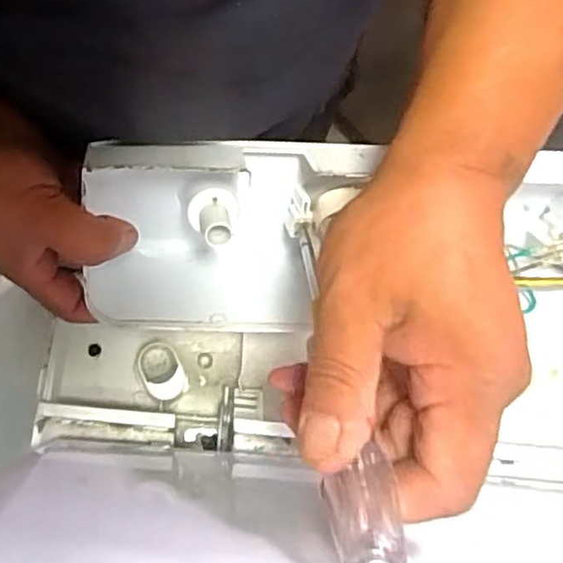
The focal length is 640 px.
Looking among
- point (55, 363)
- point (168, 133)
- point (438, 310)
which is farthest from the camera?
point (55, 363)

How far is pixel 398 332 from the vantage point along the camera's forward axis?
0.253 meters

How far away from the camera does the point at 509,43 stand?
10.11 inches

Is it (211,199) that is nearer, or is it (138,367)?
(211,199)

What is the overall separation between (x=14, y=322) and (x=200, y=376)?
845 mm

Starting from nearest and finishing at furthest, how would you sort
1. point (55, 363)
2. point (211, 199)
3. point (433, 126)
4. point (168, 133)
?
1. point (433, 126)
2. point (168, 133)
3. point (211, 199)
4. point (55, 363)

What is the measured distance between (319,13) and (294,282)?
198 millimetres

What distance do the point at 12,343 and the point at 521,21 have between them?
1.088 m

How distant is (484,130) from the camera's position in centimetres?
26.2

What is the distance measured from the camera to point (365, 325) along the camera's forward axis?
0.816 ft

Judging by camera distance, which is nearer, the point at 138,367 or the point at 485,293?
the point at 485,293

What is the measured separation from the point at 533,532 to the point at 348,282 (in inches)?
11.11

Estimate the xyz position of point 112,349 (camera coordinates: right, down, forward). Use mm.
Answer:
(-113, 44, 426)

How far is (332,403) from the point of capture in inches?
9.60

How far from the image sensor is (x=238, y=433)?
15.41 inches

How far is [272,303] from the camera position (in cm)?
43.1

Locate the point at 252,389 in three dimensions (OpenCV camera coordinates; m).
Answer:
(-0.021, 0.066, 0.428)

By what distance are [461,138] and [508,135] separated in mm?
17

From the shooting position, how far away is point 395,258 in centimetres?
24.6

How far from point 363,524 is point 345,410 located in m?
0.035

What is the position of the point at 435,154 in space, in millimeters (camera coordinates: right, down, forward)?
(59, -51, 263)

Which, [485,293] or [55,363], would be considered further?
[55,363]

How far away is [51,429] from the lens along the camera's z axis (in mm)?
385
